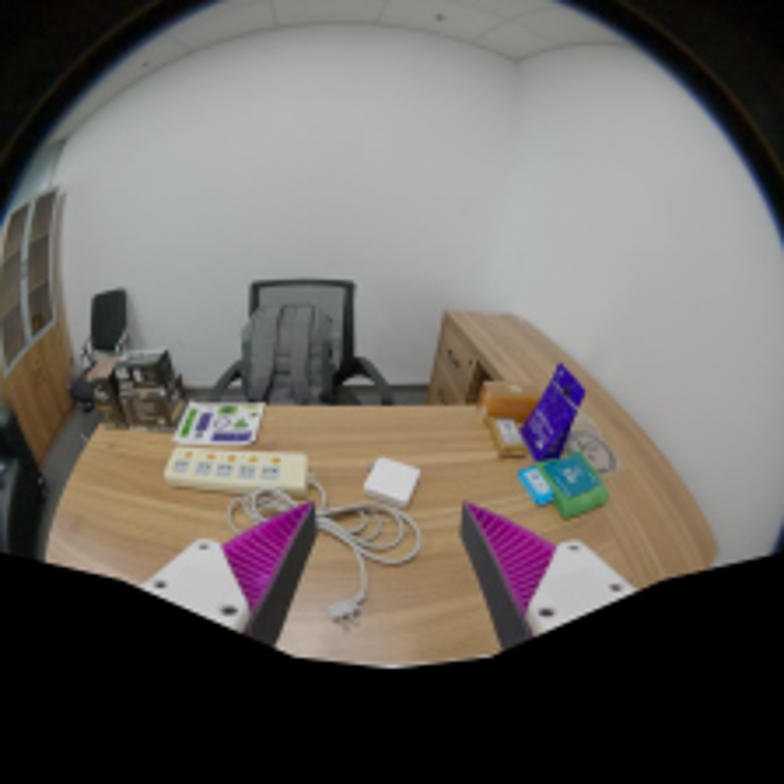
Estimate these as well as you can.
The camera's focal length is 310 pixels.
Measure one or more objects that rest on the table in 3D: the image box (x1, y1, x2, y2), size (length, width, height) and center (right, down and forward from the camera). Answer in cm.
- white square box: [364, 458, 420, 508]; [8.2, 7.4, 2.4]; [0.0, 15.8, 50.2] cm
- small blue box: [518, 466, 553, 504]; [8.2, 4.6, 2.4]; [27.5, 18.3, 52.4] cm

